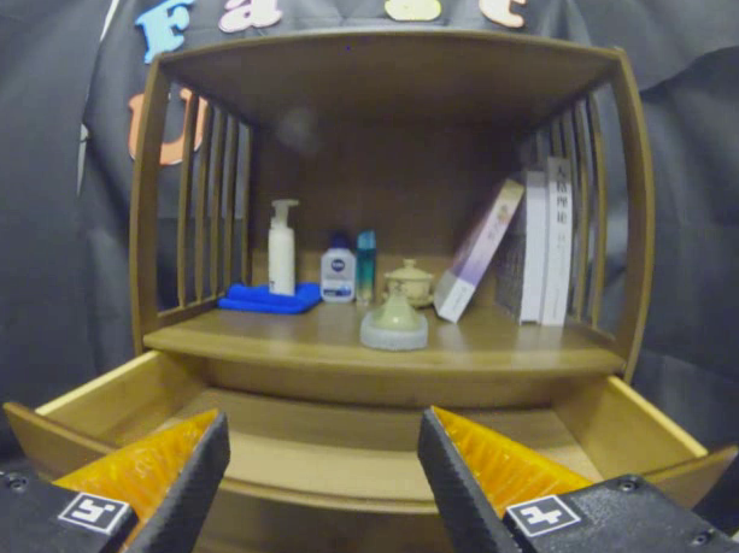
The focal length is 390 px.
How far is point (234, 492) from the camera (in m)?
0.16
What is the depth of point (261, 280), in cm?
73.8
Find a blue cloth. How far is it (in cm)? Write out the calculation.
Pixel: (246, 298)
Edge pixels: (218, 300), (321, 298)
Apparent span = sqrt((321 - 218)**2 + (300 - 298)**2) = 103 px
Physical span ~ 16.6 cm
Depth = focal length * physical span / apparent span = 390 * 16.6 / 103 = 62.9 cm
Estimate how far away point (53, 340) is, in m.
0.93
